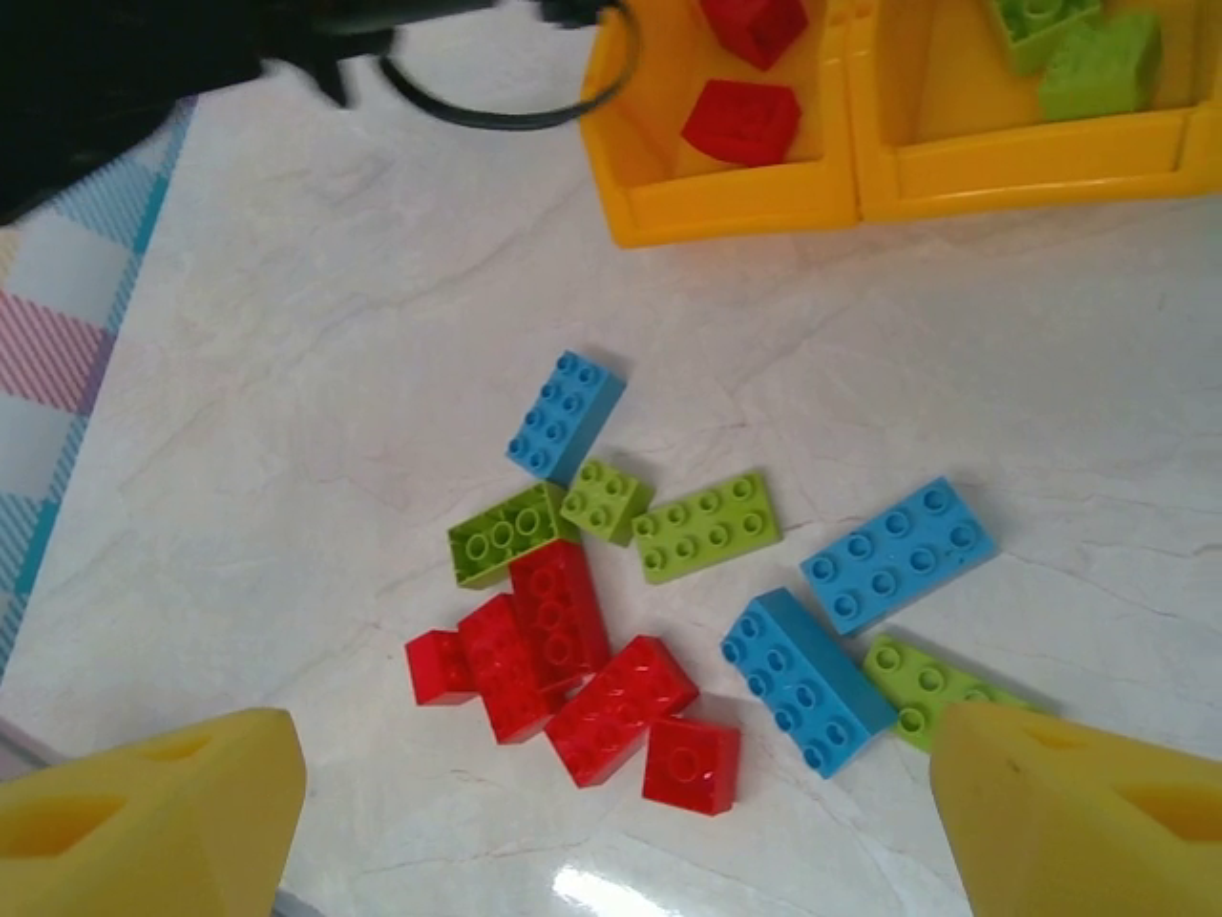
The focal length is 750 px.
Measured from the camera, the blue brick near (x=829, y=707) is 26.6 cm away.
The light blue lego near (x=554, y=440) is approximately 3.5 cm in width.
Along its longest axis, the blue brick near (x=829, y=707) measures 6.1 cm.
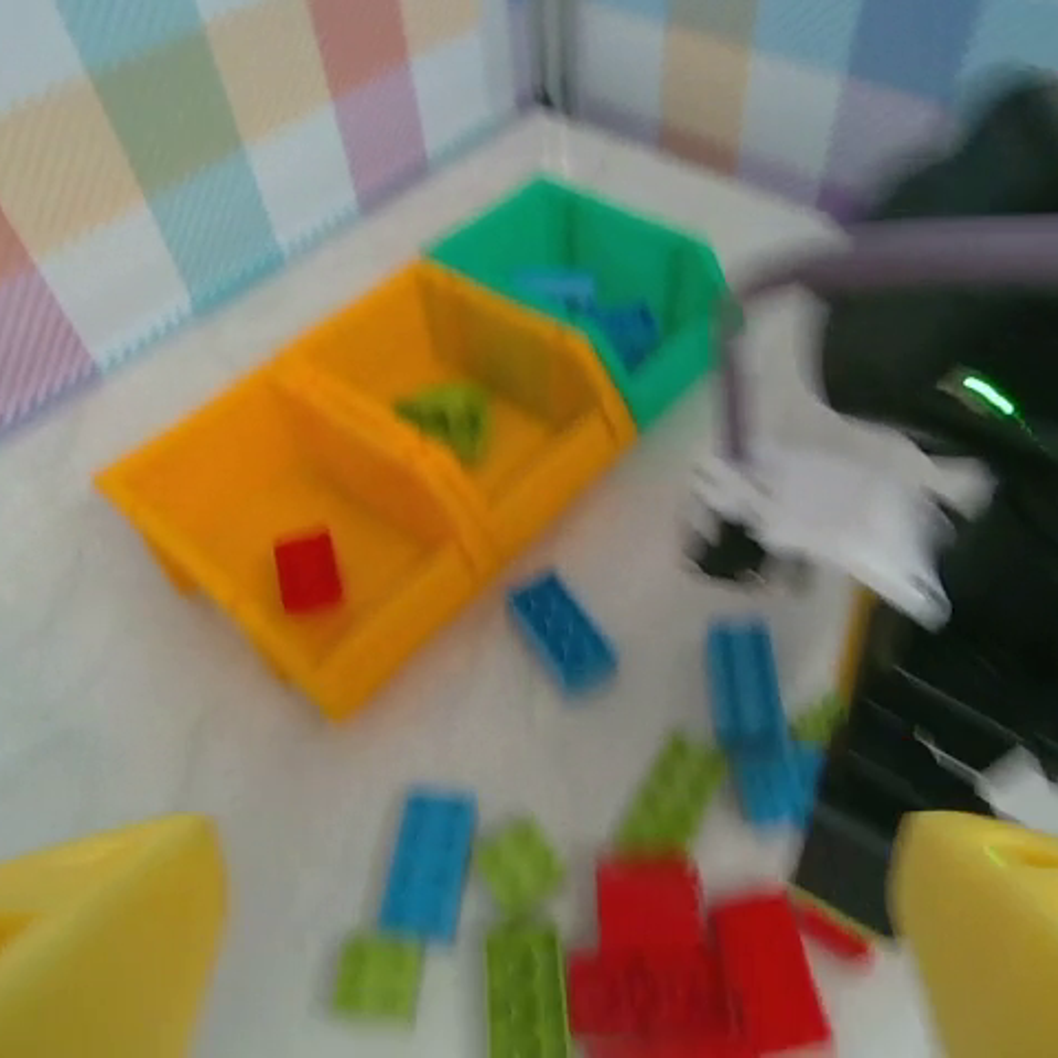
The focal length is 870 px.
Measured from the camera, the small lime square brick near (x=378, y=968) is 35.3 cm away.
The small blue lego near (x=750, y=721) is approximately 3.4 cm in width.
